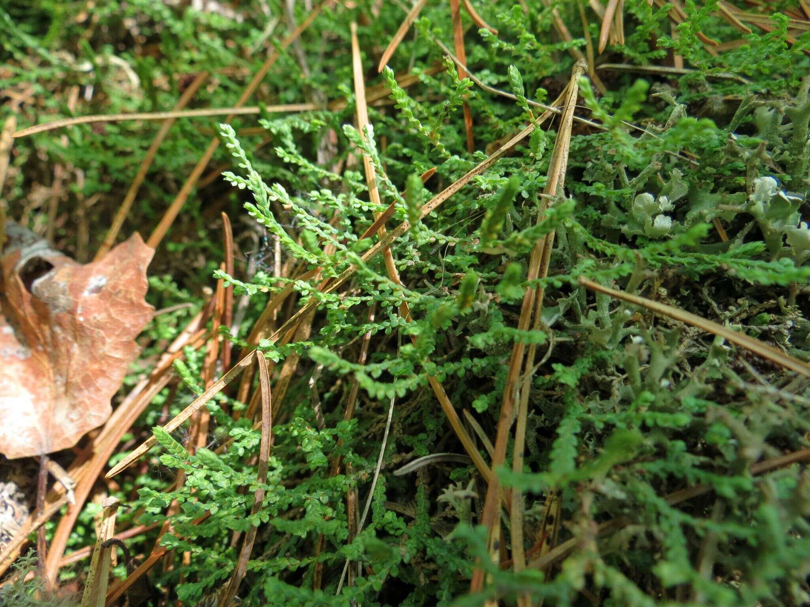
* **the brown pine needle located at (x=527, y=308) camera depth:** 4in.
